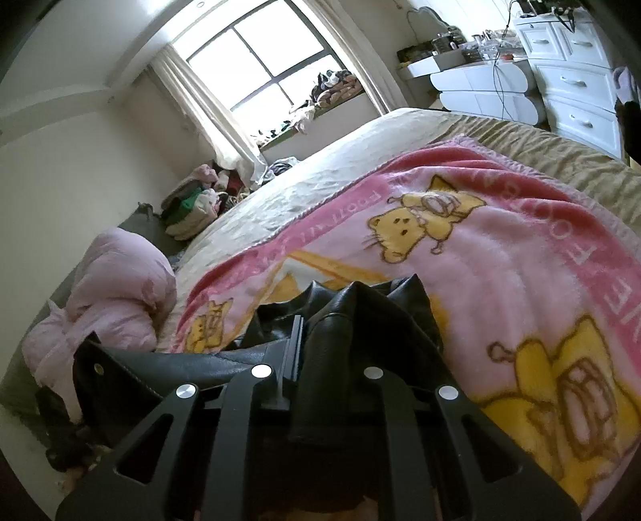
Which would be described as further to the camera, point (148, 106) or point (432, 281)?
point (148, 106)

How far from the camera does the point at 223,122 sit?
2210 millimetres

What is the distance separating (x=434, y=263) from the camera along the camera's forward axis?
0.313 metres

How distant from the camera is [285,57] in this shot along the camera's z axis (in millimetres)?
2339

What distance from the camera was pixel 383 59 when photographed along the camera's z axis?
1889mm

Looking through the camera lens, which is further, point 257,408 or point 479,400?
point 479,400

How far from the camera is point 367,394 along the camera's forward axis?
76mm

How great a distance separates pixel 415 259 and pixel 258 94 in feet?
10.571

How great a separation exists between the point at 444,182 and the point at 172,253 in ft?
6.972

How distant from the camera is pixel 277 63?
2.376 meters

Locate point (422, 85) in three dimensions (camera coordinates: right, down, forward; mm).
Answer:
(1099, -1892, 1927)

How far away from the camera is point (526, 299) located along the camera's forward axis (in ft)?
0.607

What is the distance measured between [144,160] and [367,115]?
8.726 ft

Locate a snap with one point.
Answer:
(95,369)

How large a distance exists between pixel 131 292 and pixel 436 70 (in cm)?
241.3

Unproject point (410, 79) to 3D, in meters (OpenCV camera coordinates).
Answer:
(0.962, -1.938, 1.921)

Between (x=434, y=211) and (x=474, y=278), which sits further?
(x=434, y=211)

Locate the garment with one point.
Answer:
[361, 309]

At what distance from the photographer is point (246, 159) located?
7.916ft
